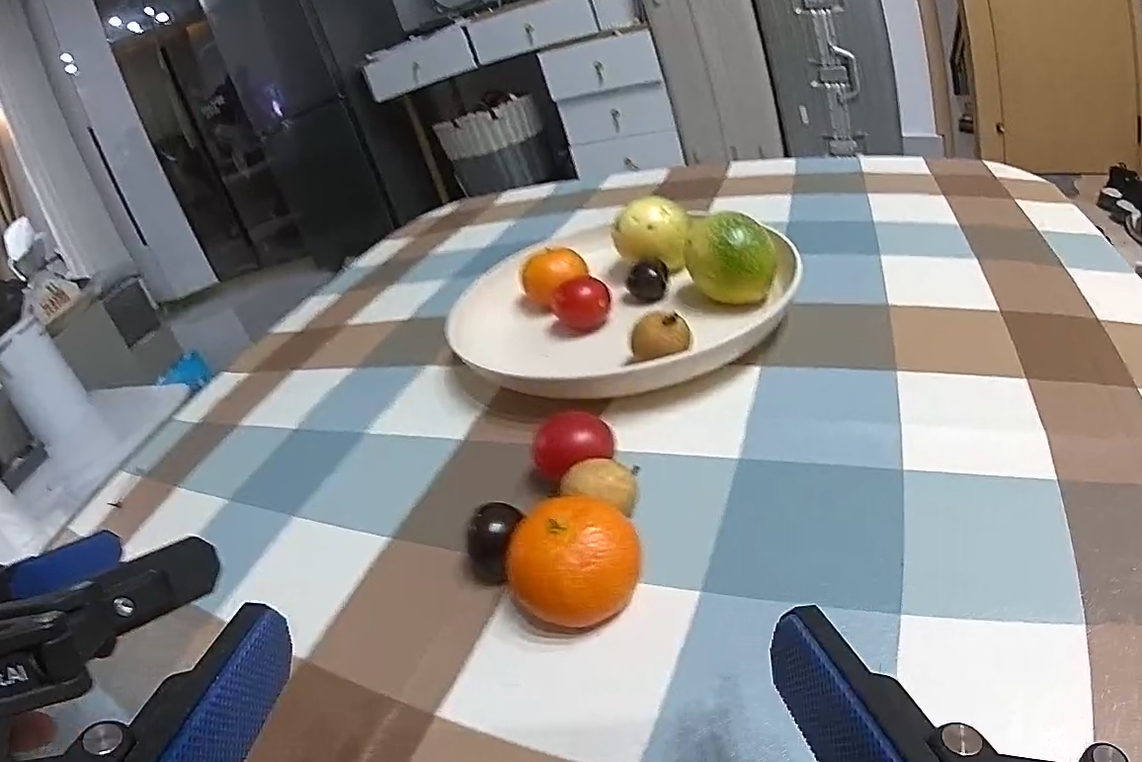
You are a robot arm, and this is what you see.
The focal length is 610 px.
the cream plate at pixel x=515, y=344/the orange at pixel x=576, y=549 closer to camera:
orange
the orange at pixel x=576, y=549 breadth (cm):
4.1
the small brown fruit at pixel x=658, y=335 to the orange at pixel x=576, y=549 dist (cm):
12.9
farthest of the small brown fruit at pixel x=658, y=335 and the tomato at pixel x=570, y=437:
small brown fruit
